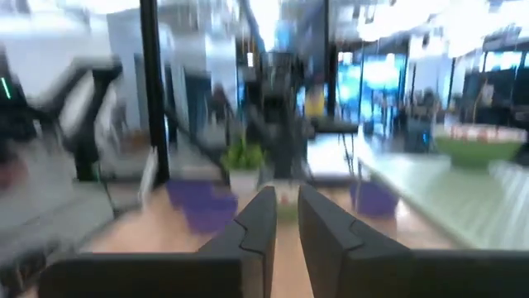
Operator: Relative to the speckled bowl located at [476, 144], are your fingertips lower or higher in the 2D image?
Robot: Lower
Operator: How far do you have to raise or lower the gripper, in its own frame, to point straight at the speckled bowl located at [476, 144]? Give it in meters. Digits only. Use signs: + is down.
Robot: 0.070
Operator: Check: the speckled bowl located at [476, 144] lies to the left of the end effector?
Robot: No
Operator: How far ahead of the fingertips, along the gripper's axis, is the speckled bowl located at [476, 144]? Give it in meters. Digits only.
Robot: 0.268
